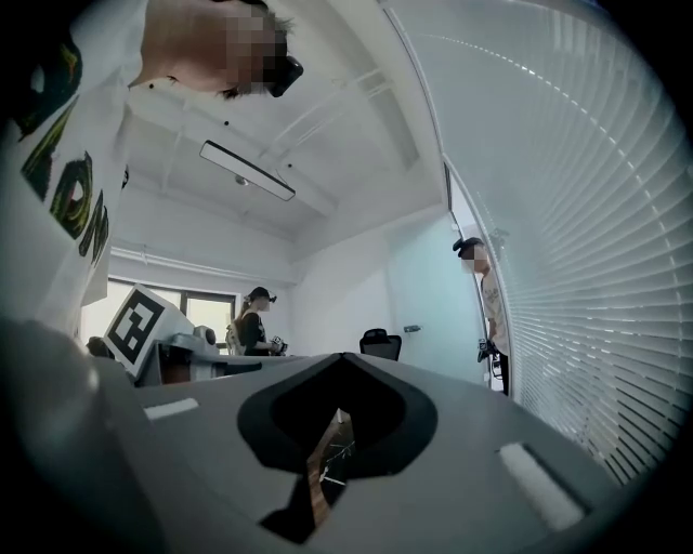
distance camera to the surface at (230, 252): 2.67 metres.
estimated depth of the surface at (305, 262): 3.56 metres.
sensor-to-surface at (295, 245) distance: 3.95 metres.
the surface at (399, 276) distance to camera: 2.24 metres.
